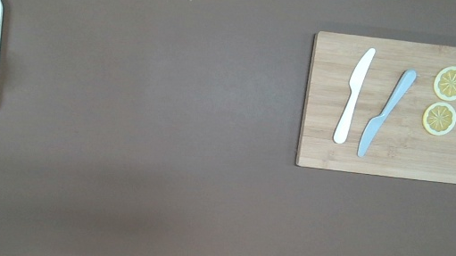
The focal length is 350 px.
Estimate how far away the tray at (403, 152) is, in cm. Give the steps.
Physical size ≈ 23.8 cm
Edge pixels: (383, 174), (399, 41)
Size in pixels = sqrt((399 - 383)^2 + (174 - 41)^2) = 134 px
Distance = focal length * physical size / size in pixels = 350 * 23.8 / 134 = 62.2 cm
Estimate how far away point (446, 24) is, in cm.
60.7
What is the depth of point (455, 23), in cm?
60.6
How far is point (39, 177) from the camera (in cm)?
64.6
